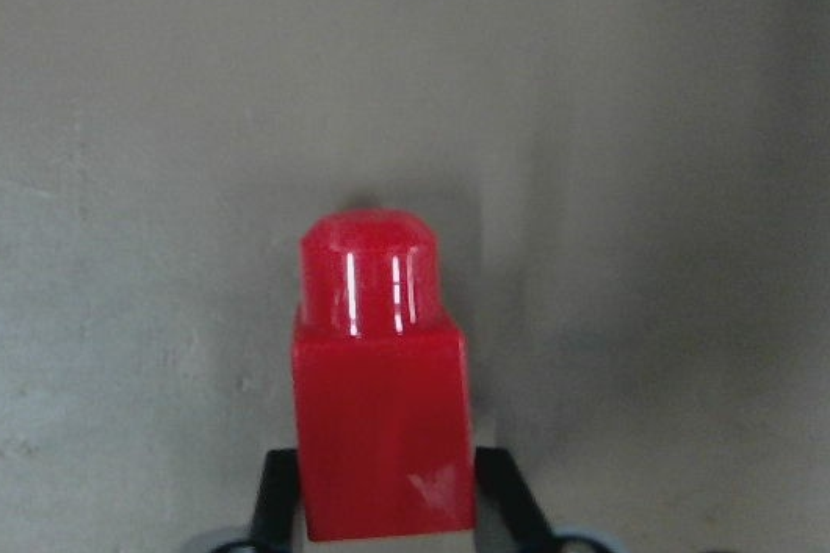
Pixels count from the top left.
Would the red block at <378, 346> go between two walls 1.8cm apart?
no
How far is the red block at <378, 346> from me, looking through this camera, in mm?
roughly 128mm
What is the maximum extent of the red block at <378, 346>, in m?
roughly 0.059m
